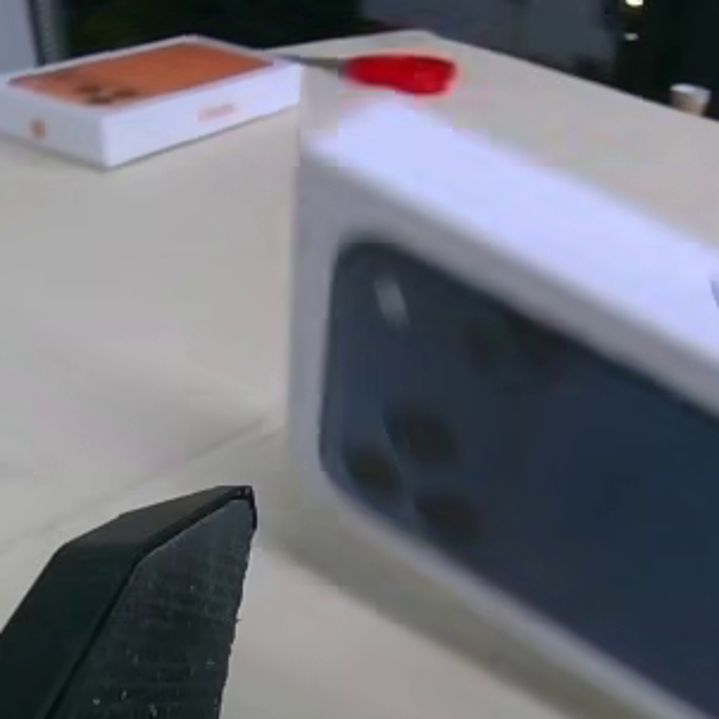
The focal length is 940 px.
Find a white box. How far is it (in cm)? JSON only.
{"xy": [105, 110], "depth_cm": 50.6}
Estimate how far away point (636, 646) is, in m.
0.202
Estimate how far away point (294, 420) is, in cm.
22.3
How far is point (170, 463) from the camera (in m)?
0.298
